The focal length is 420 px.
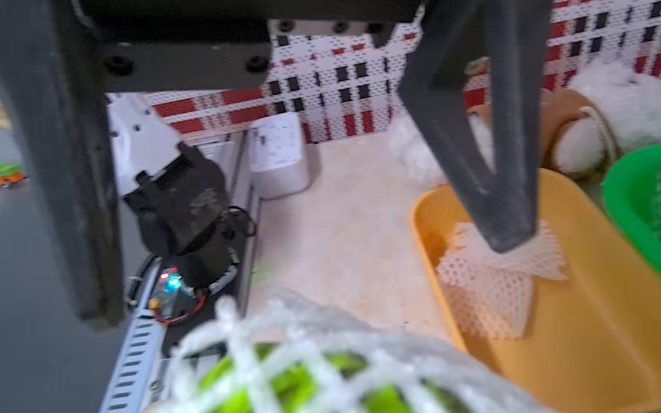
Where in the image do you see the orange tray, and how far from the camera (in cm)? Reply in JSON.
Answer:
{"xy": [576, 331], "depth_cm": 35.8}

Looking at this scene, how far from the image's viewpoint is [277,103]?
712 mm

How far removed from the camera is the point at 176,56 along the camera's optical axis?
128 mm

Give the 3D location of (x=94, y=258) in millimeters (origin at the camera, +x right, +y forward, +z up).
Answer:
(-41, 74, -9)

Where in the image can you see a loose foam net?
(490, 278)

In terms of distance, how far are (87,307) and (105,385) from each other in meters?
0.41

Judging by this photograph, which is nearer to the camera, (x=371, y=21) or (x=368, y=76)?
(x=371, y=21)

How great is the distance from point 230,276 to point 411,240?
0.685 ft

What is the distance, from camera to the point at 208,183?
40.7 centimetres

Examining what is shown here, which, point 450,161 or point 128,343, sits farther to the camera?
point 128,343

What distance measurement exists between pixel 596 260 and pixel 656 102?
0.19m

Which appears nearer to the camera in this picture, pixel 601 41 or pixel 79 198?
pixel 79 198

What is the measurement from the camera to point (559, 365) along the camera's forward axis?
0.34 m

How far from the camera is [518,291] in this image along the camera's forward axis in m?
0.37

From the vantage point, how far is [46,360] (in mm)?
448

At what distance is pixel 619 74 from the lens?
0.47 m

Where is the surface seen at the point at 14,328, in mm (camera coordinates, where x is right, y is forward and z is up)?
(-374, 493, -137)

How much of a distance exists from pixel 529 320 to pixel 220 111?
555 millimetres

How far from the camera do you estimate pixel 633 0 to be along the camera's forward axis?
0.64 meters
